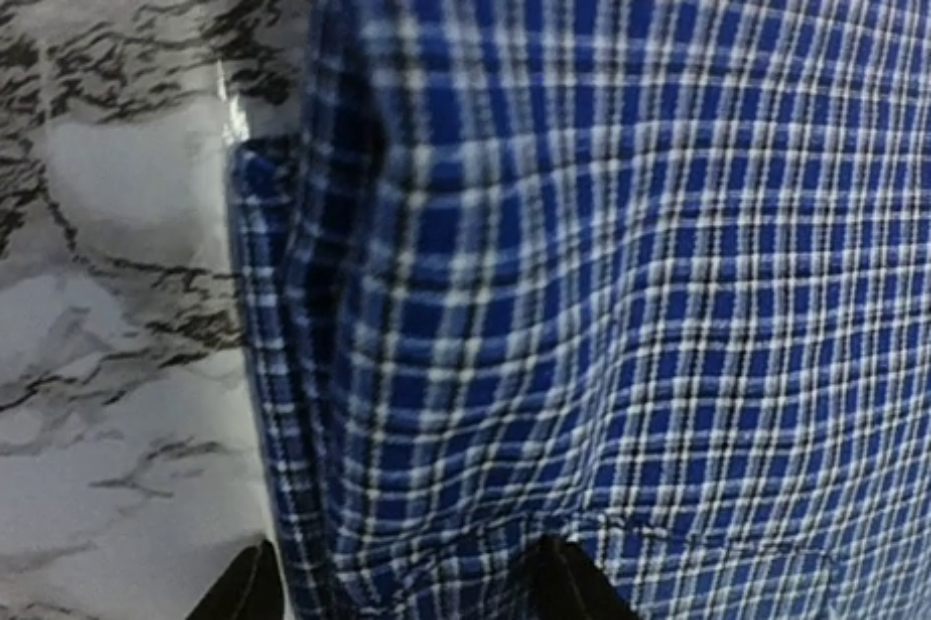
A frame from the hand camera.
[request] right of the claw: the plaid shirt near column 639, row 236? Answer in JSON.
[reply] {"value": true}
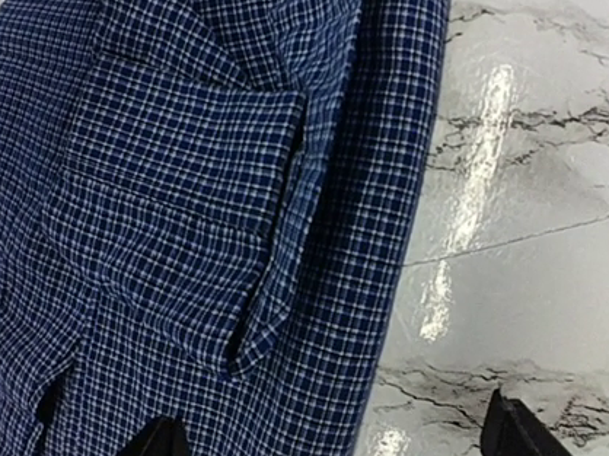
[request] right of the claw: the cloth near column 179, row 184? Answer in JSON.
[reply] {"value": false}
